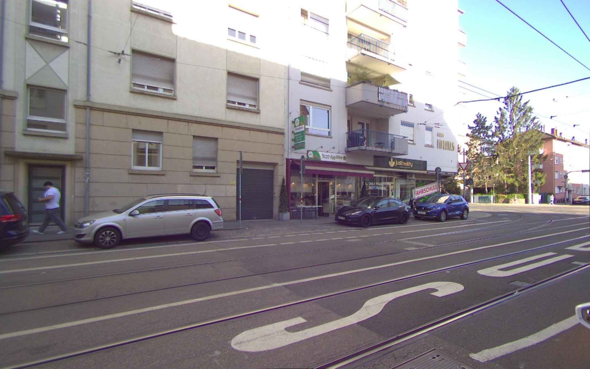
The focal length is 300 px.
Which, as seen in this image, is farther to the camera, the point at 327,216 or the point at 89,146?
the point at 327,216

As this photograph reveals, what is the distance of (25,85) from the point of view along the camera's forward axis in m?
10.9

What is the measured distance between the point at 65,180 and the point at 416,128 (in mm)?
21819

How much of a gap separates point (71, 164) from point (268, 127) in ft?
28.4

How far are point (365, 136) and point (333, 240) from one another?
1029cm

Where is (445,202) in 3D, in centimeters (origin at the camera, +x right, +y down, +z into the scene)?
(889, 93, 1812)

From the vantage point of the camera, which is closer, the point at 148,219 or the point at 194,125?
the point at 148,219

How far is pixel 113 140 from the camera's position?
12.2 m

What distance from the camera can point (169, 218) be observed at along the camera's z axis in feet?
31.9

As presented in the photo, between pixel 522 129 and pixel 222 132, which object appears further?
pixel 522 129

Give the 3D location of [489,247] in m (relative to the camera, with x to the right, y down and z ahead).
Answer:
(5.16, 1.57, 8.11)

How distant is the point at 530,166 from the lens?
6006 centimetres

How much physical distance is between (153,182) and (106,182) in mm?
1710

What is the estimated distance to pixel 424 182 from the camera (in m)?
26.4

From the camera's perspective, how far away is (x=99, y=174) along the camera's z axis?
11952 mm

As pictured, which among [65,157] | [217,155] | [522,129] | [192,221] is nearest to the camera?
[192,221]

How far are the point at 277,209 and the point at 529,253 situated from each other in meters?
11.3

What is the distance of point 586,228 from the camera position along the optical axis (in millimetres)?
12541

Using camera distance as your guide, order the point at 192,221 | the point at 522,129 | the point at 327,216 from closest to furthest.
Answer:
the point at 192,221, the point at 327,216, the point at 522,129

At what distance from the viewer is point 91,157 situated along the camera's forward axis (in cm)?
1180

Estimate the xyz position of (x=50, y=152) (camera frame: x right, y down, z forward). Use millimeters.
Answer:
(-8818, -1187, 10813)

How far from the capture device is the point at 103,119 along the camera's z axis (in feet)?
39.5

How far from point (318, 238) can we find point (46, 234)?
8.82m
